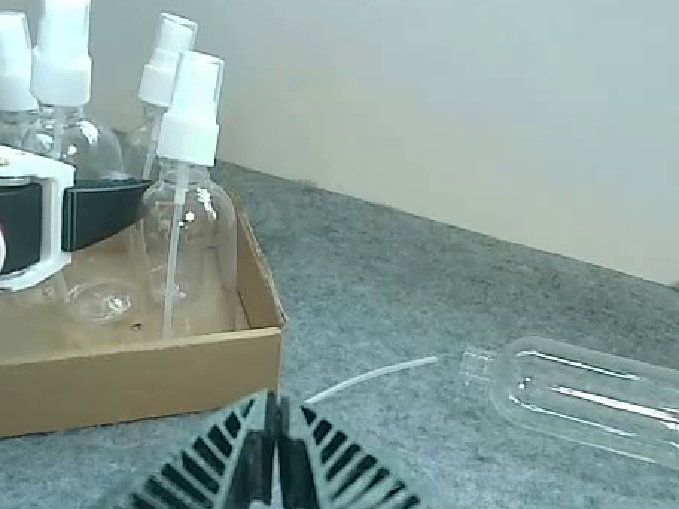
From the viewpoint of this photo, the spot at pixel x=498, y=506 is 26.4 centimetres away.
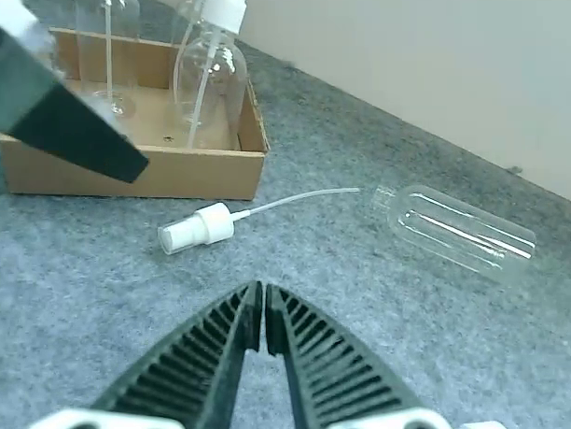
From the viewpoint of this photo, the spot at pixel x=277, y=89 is 43.7 centimetres away.
